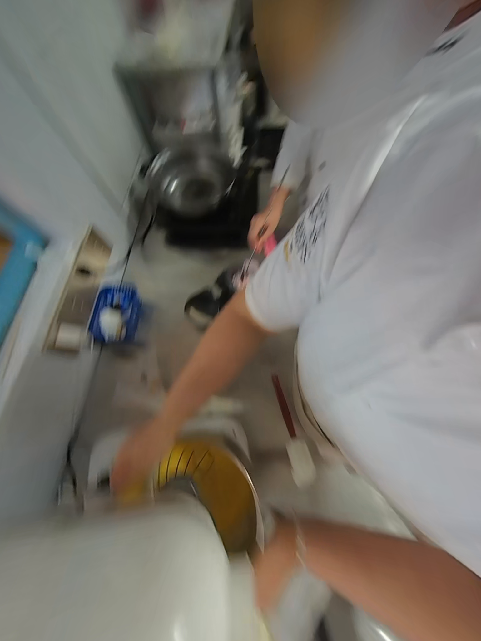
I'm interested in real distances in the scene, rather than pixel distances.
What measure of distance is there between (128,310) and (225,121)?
72.1 centimetres

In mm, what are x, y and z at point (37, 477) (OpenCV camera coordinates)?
(-448, 346, 459)

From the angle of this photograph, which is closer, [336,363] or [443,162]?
[443,162]

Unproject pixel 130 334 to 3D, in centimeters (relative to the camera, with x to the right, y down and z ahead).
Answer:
(-33.7, 4.3, 63.7)

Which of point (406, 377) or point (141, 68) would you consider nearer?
point (406, 377)

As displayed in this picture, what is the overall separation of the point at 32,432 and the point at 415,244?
78.9 cm

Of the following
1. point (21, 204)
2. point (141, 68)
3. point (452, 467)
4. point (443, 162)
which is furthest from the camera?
point (141, 68)

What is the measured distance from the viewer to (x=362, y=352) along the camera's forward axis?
0.623ft

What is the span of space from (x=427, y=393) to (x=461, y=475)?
7.2 cm

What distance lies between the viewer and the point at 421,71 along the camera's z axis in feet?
0.959

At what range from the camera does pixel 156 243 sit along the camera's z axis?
79.1 cm

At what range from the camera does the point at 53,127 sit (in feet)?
1.489

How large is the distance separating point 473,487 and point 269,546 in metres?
0.276

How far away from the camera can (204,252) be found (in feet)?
2.739

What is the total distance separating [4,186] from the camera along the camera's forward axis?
395mm

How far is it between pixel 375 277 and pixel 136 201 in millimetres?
771

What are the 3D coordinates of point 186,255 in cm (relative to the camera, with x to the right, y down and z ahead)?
(-22.1, -26.5, 84.8)

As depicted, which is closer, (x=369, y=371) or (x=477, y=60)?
(x=369, y=371)

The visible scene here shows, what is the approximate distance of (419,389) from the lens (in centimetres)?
16.6

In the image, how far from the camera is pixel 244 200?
2.174ft

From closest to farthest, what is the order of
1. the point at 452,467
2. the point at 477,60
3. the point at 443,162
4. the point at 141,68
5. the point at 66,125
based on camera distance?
1. the point at 443,162
2. the point at 452,467
3. the point at 477,60
4. the point at 66,125
5. the point at 141,68

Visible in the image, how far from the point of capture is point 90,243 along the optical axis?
1.863 ft

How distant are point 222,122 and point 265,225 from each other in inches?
18.98
